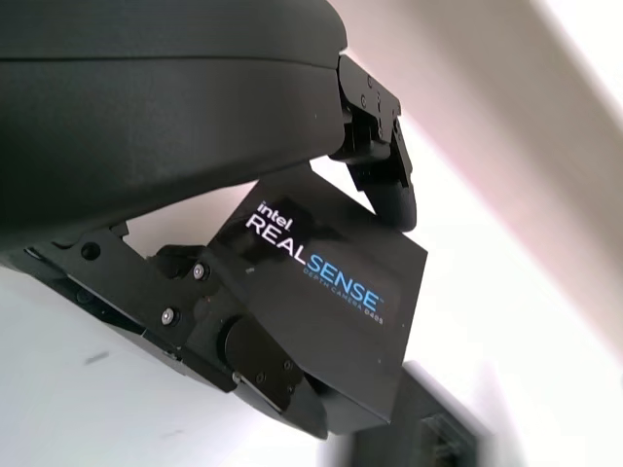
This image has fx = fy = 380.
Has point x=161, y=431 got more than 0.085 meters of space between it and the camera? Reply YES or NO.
YES
